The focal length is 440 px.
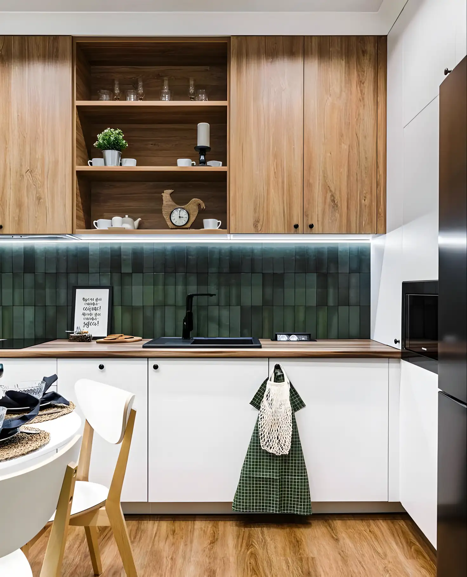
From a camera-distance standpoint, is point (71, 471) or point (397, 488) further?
point (397, 488)

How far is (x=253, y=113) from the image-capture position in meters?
2.54

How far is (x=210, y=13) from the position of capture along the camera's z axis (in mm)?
2508

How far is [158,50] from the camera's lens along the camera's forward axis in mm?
2689

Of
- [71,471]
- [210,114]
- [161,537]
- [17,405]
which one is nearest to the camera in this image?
[71,471]

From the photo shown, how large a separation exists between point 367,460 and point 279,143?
5.90 feet

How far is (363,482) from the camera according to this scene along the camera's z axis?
2344 millimetres

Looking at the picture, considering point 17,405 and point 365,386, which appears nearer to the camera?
point 17,405

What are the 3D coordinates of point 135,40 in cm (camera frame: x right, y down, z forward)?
(-56, -142, 255)

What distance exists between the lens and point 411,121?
216 centimetres

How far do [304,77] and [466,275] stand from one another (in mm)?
1801

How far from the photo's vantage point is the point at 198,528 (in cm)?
226

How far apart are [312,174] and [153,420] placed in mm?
1612

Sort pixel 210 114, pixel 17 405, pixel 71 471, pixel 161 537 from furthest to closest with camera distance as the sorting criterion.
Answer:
1. pixel 210 114
2. pixel 161 537
3. pixel 17 405
4. pixel 71 471

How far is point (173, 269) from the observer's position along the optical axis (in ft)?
9.64

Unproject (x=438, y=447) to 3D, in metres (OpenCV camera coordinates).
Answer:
(0.62, 0.48, 1.35)

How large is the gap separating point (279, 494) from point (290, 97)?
7.06 feet

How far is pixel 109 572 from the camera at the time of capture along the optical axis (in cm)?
188

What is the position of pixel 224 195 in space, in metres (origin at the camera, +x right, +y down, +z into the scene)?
(-0.06, -0.61, 2.92)

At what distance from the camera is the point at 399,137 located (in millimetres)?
2322

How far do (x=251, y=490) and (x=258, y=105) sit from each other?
2.09m

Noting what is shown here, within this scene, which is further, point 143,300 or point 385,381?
point 143,300

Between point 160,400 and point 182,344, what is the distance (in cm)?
32
